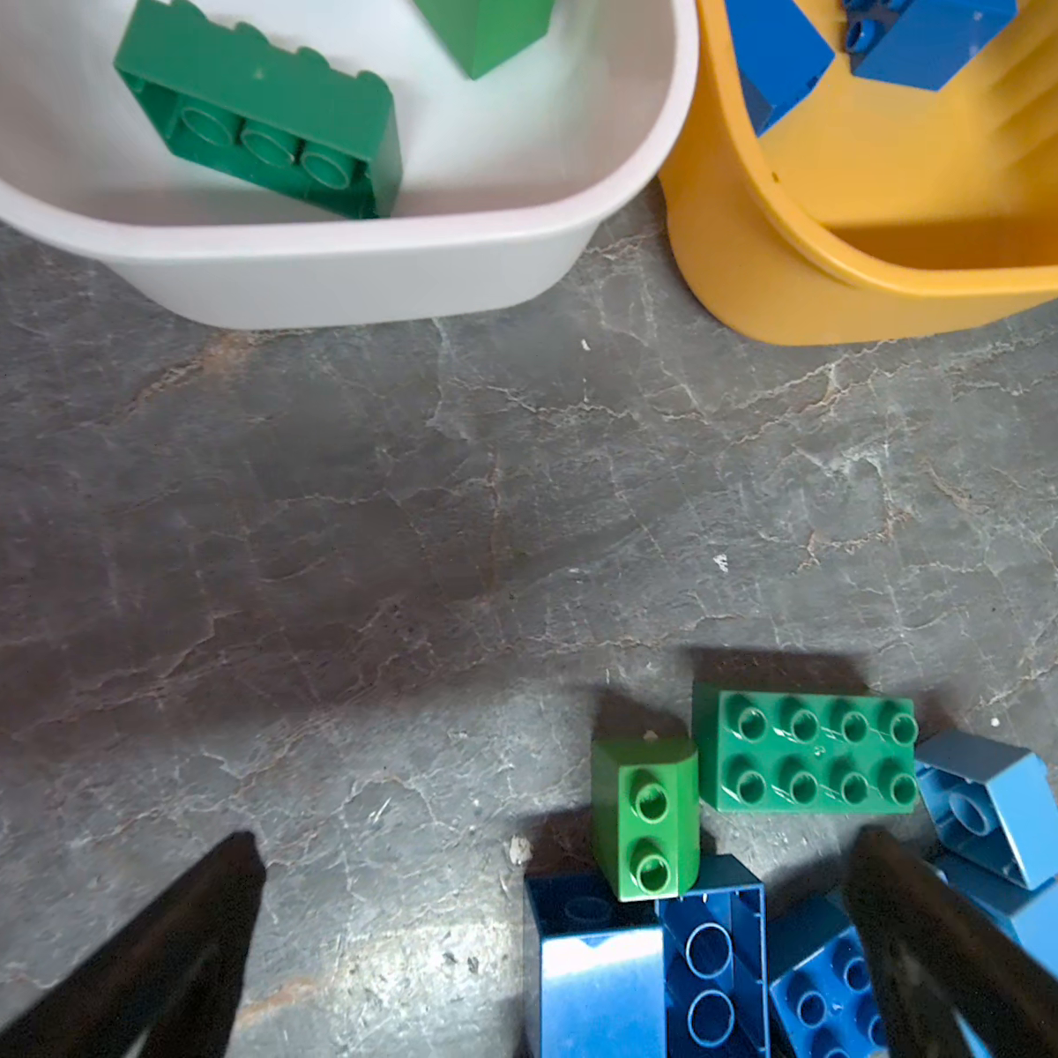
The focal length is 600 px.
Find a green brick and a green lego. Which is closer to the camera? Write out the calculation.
Green brick: at (792, 751), depth: about 17.5 cm
Green lego: at (251, 108), depth: about 14.8 cm
Depths: 14.8 < 17.5
Closer to the camera: green lego
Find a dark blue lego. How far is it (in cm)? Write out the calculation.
Location: (986, 791)
Edges: (937, 831), (1048, 786)
Span in the image = sqrt((1048 - 937)^2 + (831 - 786)^2) = 120 px
Physical span: about 3.8 cm
Distance from the camera = focal length * physical span / span in the image = 600 * 3.8 / 120 = 19.0 cm
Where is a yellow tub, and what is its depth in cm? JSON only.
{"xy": [915, 211], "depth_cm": 21.8}
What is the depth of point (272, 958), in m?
0.16
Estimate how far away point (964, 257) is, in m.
0.22
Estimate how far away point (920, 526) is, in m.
0.21
